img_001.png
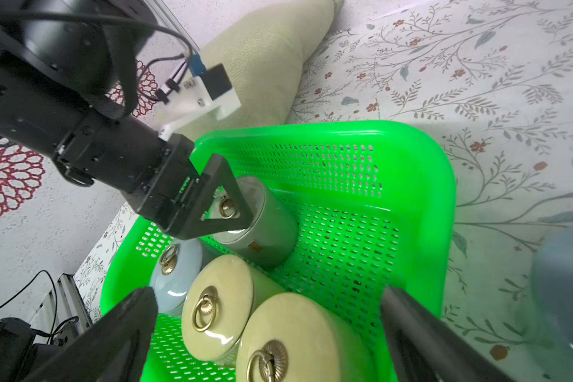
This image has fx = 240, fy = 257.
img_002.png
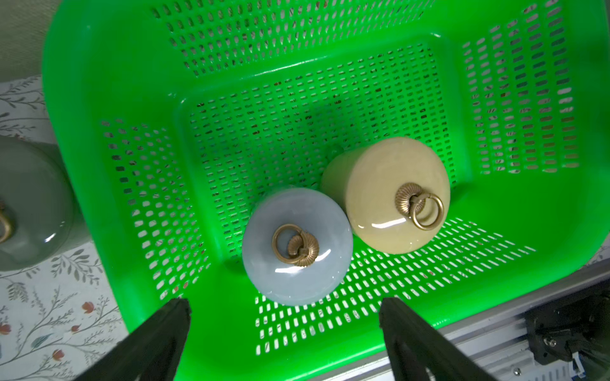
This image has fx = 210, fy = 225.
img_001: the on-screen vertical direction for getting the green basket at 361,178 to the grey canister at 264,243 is down
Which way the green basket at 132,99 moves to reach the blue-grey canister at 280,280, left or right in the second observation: right.
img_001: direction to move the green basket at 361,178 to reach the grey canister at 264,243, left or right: left
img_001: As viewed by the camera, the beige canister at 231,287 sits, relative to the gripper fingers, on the left.
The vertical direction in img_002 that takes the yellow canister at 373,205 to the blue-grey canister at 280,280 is down.
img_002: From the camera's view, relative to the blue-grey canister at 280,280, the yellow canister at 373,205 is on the right.
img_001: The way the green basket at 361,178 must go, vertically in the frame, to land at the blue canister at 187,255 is down.
